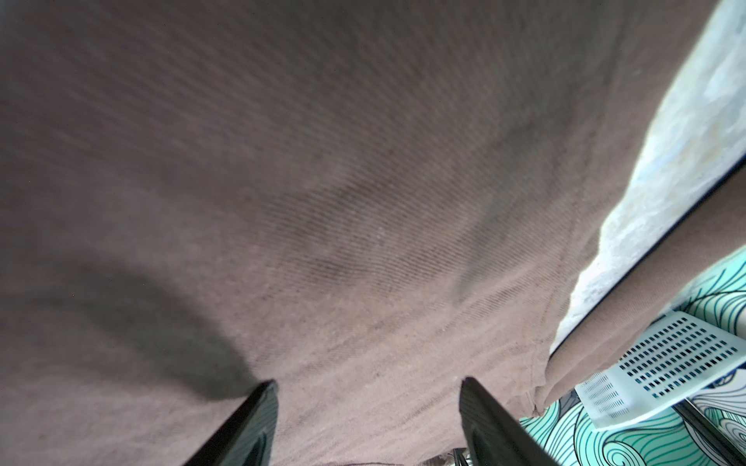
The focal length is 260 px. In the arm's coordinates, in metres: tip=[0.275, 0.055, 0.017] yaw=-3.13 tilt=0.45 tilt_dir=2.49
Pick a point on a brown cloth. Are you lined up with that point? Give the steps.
Brown cloth: at (312, 195)
Where the gripper would land: (353, 354)
Error right in the image: about -0.006 m
Error up in the image: about 0.071 m
Image right, in the arm's axes = (cos(yaw), sin(yaw)) = (cos(-3.13), sin(-3.13)) = (-1.000, -0.012)
Image up, in the arm's axes = (-sin(yaw), cos(yaw)) = (0.012, -1.000)
Move = error right * image right + error up * image up = -0.006 * (-1.000, -0.012) + 0.071 * (0.012, -1.000) = (0.007, -0.071) m
Goal = tip + move = (0.275, 0.055) + (0.007, -0.071) = (0.282, -0.016) m
Length of the move = sqrt(0.007^2 + (-0.071)^2) = 0.071 m
Lined up (within 0.02 m)? 0.071 >= 0.02, so no
